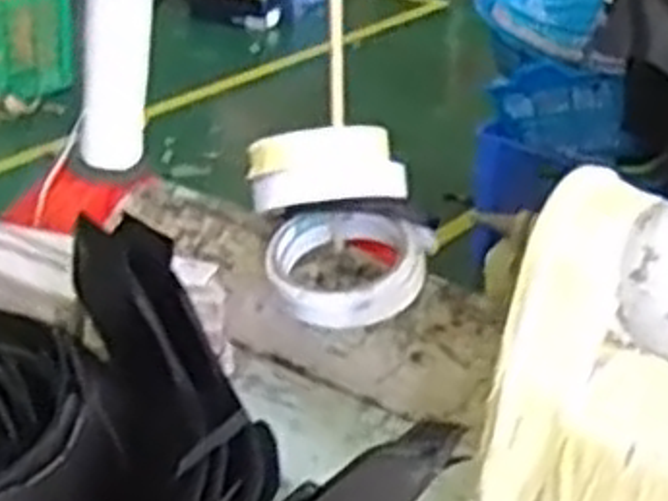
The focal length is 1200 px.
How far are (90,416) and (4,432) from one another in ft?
0.127

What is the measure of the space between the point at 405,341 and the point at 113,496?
23.6 cm

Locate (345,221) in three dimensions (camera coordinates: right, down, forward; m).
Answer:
(0.007, -0.018, 0.749)

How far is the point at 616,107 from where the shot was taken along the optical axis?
90.64 inches

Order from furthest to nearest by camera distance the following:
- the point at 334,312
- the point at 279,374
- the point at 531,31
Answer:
1. the point at 531,31
2. the point at 279,374
3. the point at 334,312

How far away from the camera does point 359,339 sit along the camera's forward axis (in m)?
0.771

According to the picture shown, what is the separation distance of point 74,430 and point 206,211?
0.921 feet

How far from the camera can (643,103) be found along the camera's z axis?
7.335 feet

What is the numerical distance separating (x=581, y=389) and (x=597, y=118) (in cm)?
189.3

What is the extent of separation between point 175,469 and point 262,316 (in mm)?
249

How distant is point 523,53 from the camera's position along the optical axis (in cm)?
242.5

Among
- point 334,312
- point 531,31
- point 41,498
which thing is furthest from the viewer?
point 531,31

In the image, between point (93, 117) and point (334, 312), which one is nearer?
point (334, 312)

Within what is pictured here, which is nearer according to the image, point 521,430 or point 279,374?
point 521,430

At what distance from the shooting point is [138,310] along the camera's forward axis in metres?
0.629

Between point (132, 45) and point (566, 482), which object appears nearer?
point (566, 482)

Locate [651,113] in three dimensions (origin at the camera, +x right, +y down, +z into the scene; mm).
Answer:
(598, -259, 2258)

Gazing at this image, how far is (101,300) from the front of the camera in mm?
672

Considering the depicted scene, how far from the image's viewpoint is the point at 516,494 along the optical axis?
0.576 metres

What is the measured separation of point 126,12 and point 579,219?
37.5cm

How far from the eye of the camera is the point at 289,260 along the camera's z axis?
75.0 cm

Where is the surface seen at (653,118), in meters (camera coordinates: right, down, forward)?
(0.608, -0.250, 2.280)

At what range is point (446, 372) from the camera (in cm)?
72.5
